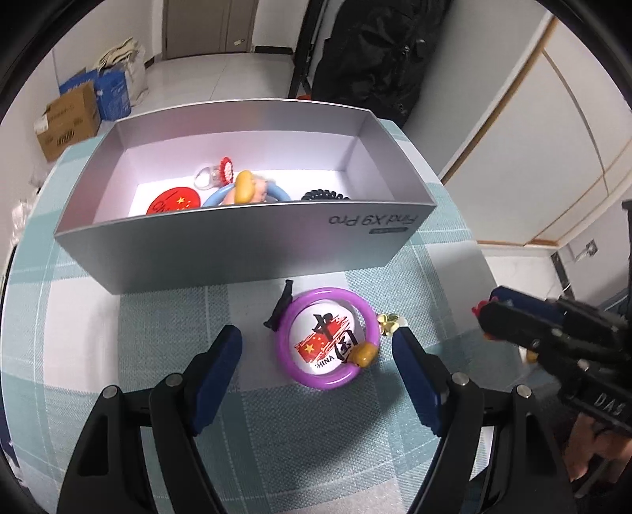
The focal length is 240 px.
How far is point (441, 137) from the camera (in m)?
0.347
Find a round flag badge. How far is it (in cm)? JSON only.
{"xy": [328, 340], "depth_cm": 12.2}
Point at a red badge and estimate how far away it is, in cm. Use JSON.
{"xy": [172, 202], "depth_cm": 14.0}
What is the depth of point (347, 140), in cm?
16.8
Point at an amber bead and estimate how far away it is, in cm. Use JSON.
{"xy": [363, 354], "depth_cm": 10.7}
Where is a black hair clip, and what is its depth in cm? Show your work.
Location: (281, 307)
Edge pixels: (269, 328), (293, 282)
Span in pixels = √((293 - 269)² + (328 - 282)²) = 52 px
True span ≈ 2.6 cm
Distance from the camera = focal length · true span / span in pixels = 240 · 2.6 / 52 = 12.0 cm
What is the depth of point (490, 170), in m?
0.366
